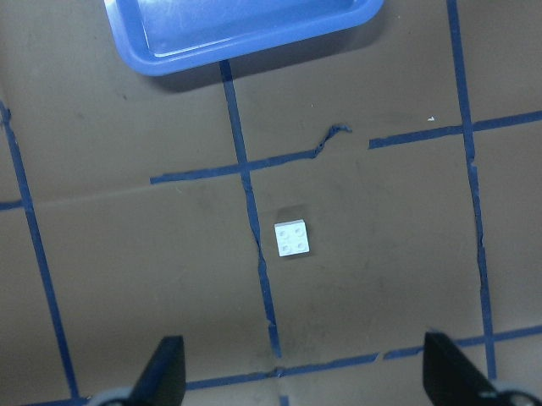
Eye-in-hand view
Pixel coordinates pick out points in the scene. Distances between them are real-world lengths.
The spot at pixel [73, 194] to the spot at pixel [313, 73], how far? Answer: 285 mm
How far would I have to move to get from the spot at pixel [99, 192] to the spot at pixel [438, 227] in a straight line? Answer: 366 mm
camera to the spot at pixel [438, 227] distance pls Answer: 424 mm
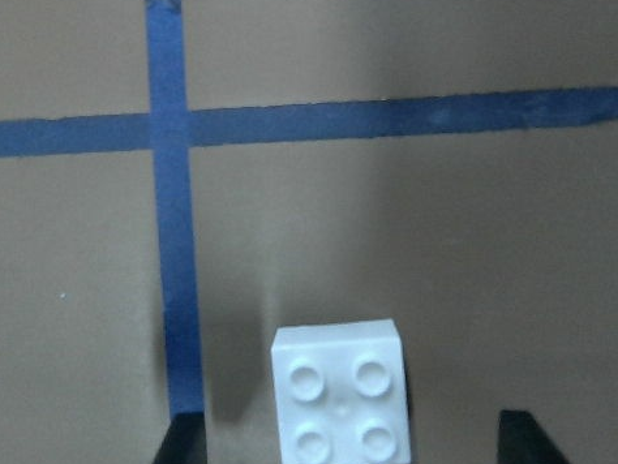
The spot at pixel [241, 187] to the spot at pixel [543, 262], how far? Answer: 85 mm
How far would I have to move to get from the spot at pixel [339, 138] to the spot at pixel [348, 39] in a straight line? Answer: 28 mm
camera to the spot at pixel [339, 138] distance pls Answer: 167 mm
